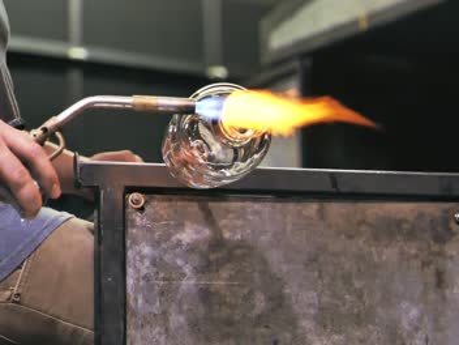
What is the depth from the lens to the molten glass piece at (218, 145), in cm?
241.0
